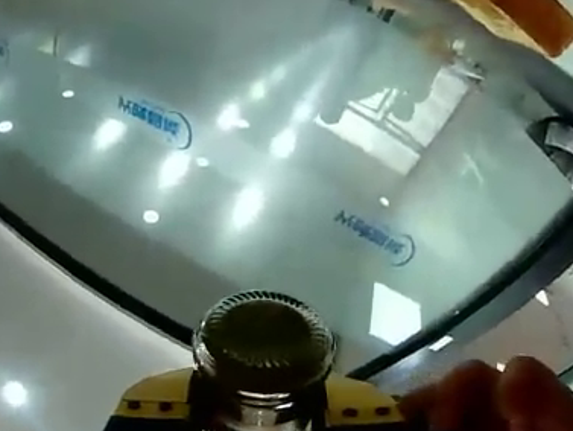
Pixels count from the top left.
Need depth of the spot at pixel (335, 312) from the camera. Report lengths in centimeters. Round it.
109 cm
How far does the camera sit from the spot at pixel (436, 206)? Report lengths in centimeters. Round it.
77 cm
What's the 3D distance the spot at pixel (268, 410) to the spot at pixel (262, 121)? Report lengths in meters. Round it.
0.73 m
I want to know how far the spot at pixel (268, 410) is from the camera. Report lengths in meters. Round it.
0.07 m
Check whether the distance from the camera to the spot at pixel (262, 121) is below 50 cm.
Nope
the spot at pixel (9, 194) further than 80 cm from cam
Yep
